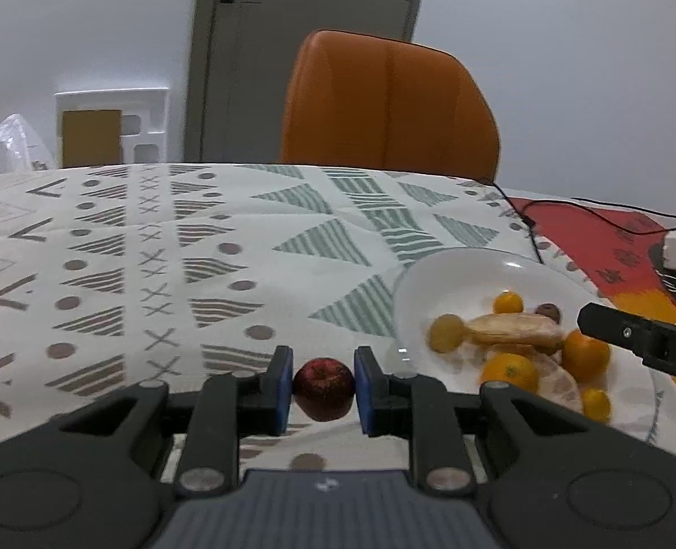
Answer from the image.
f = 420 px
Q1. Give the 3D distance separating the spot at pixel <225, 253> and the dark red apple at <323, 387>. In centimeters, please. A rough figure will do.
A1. They're about 22cm apart.

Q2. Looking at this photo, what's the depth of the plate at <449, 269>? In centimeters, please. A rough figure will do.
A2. 31cm, roughly.

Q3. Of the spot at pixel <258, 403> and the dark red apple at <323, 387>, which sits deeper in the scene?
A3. That would be the dark red apple at <323, 387>.

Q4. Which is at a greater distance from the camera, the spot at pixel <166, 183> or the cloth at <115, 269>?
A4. The spot at pixel <166, 183>, by depth.

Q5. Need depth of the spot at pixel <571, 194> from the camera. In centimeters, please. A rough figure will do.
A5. The depth is 95cm.

